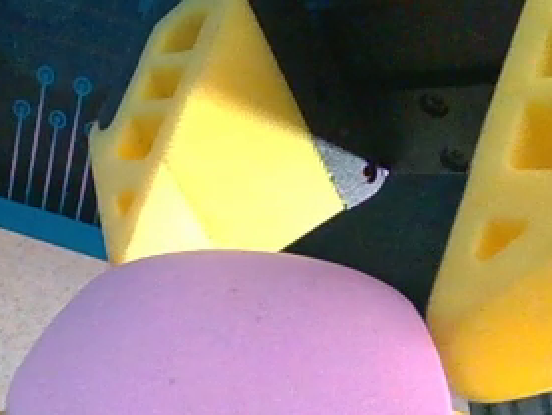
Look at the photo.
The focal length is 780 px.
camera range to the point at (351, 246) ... 4 inches
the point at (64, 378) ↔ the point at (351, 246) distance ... 2 inches
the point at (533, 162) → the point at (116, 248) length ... 3 inches
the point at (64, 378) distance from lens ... 3 inches
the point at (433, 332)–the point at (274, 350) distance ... 1 inch
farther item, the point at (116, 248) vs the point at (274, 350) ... The point at (116, 248)
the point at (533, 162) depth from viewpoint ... 4 inches
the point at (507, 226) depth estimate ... 4 inches
